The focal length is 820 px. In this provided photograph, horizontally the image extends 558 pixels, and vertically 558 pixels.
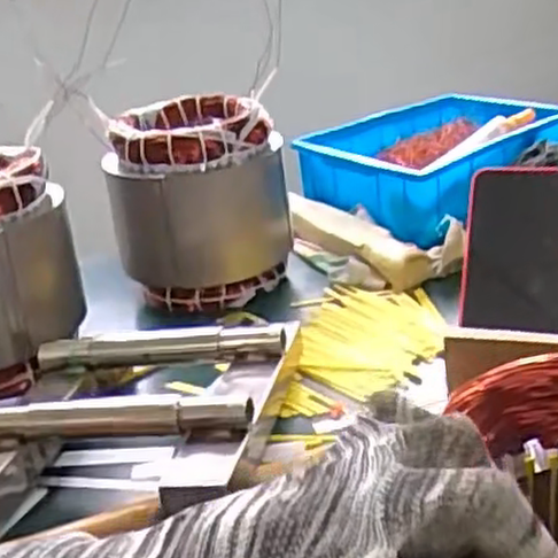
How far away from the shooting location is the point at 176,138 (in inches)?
26.18

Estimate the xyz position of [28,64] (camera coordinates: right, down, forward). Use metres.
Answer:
(-0.302, -0.261, 1.019)

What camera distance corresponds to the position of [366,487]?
0.20m

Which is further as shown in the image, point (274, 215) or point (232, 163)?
point (274, 215)

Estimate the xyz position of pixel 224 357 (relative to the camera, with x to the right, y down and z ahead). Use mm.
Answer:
(-36, 53, 578)

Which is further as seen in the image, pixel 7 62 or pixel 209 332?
pixel 7 62

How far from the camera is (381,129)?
37.67 inches

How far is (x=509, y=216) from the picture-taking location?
665 mm

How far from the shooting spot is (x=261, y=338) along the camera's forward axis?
568 millimetres

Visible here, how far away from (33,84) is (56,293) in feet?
1.44

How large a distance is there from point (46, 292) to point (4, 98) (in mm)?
452

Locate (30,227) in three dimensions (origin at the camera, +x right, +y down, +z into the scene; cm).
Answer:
(-18.0, -3.8, 62.2)

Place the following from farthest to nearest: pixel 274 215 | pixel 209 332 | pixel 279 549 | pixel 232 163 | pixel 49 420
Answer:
pixel 274 215 > pixel 232 163 > pixel 209 332 > pixel 49 420 > pixel 279 549

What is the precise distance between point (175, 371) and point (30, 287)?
143mm

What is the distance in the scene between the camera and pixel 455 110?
983mm

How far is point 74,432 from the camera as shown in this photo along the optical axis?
515 mm

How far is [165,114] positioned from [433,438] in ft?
2.02

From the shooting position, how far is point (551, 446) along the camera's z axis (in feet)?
0.93

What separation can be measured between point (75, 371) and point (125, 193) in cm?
15.9

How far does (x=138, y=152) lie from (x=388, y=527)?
534mm

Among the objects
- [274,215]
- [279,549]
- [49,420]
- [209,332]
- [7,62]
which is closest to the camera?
[279,549]

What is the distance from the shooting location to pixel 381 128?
958 millimetres
